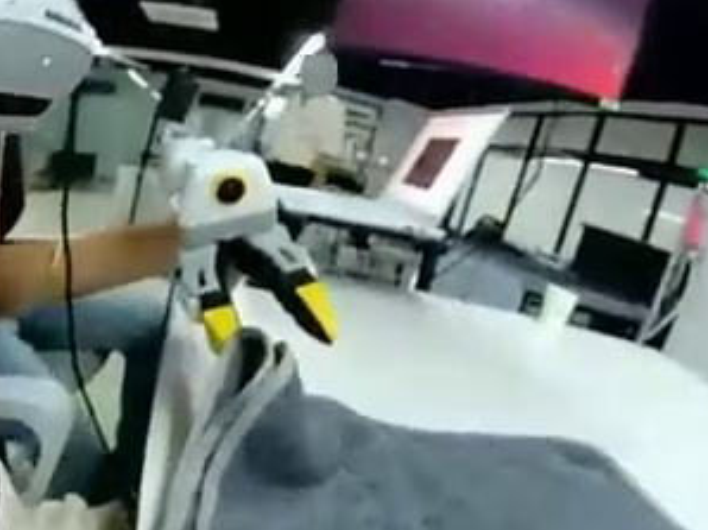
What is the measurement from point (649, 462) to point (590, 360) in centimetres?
40.8

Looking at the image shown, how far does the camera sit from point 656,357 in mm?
1087

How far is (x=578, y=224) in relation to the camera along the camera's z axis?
14.441 feet

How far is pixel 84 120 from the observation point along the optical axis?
531.0 centimetres

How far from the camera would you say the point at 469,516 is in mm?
249

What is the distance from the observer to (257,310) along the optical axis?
0.616 metres

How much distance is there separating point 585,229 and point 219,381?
4.171m

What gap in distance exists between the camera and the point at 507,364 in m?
0.644

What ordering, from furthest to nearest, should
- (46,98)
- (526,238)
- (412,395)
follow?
(526,238) → (412,395) → (46,98)

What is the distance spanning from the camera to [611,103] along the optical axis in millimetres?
719

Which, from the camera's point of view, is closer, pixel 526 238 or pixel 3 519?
pixel 3 519

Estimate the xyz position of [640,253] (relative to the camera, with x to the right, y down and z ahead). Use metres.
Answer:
(2.022, -0.181, 3.219)

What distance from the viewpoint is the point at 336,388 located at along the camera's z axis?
438 millimetres

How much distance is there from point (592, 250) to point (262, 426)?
3.977 metres

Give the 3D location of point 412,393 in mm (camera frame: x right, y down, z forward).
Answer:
(56, 123, 471)

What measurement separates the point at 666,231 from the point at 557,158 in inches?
65.71

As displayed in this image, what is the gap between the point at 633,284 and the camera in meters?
3.155

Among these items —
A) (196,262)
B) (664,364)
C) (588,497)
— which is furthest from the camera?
(664,364)

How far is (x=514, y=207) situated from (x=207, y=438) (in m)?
5.455

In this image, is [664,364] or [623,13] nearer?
[623,13]

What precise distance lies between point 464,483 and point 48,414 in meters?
0.412

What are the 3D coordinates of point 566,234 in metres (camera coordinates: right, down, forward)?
(1.996, -0.365, 4.528)

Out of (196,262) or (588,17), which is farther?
(588,17)
